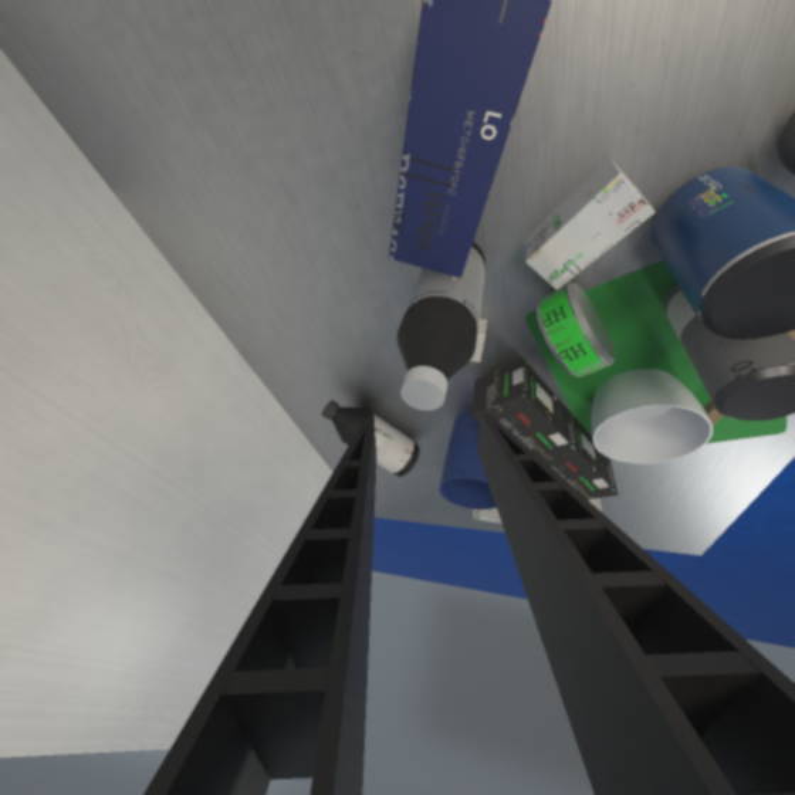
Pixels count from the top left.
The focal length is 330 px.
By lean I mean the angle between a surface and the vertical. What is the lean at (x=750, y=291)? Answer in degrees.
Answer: 90°.
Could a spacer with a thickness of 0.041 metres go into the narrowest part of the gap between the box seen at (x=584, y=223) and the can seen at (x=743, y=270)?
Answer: No.
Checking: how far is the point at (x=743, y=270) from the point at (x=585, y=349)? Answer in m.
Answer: 0.108 metres.
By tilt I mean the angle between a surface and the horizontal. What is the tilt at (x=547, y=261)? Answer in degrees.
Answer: 0°.
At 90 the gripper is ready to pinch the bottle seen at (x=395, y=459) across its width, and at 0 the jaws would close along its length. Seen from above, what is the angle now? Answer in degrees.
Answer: 40°.
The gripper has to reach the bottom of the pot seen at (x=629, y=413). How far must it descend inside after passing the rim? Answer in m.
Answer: 0.058 metres.
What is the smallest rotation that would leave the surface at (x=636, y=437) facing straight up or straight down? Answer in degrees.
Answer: 81°.
